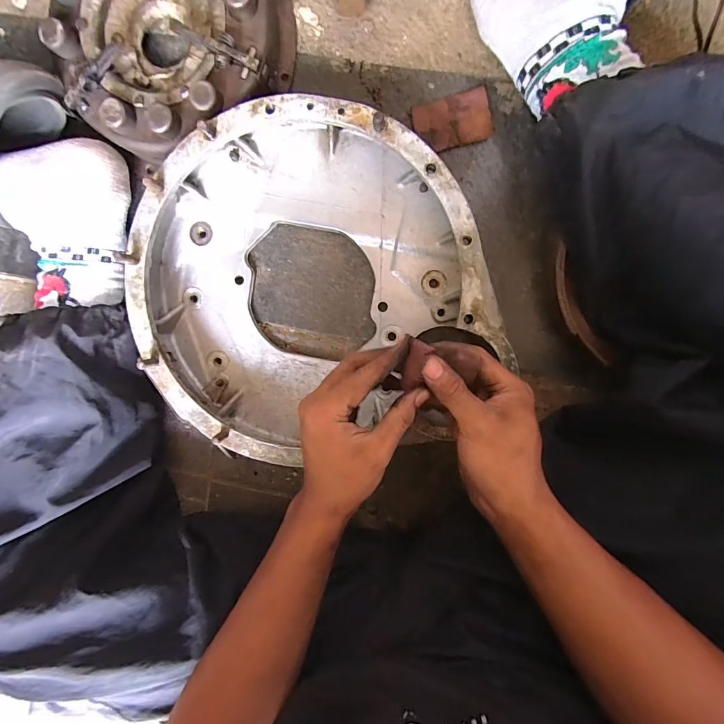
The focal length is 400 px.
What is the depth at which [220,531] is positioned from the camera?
43.6 centimetres

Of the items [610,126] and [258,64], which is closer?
[610,126]

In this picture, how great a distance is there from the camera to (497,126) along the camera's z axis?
0.42 meters

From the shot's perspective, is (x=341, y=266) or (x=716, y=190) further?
(x=341, y=266)

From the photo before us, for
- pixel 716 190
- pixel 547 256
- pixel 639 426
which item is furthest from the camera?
pixel 547 256

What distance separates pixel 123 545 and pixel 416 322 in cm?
40.2

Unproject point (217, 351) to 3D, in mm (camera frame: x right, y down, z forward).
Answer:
(-172, -13, 474)

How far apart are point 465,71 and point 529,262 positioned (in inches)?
8.17

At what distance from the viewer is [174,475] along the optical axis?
0.51 meters

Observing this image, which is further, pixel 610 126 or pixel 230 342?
pixel 230 342

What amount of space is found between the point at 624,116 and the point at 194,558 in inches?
21.23

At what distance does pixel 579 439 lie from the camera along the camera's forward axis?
0.38 metres

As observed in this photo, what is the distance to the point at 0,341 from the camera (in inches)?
15.42

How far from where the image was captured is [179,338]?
0.47 meters

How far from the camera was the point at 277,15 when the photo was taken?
412 mm

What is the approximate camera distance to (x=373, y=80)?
42.3 cm

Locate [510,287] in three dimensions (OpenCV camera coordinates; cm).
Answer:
(16.4, -8.3, 44.2)

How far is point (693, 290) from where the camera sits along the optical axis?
30.8cm

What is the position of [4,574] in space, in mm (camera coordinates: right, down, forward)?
(-342, 204, 382)

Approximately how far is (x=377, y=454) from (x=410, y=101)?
369 mm

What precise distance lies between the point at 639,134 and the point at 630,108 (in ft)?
0.07

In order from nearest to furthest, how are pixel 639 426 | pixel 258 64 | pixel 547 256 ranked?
pixel 639 426 < pixel 258 64 < pixel 547 256

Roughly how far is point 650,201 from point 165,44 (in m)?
0.51
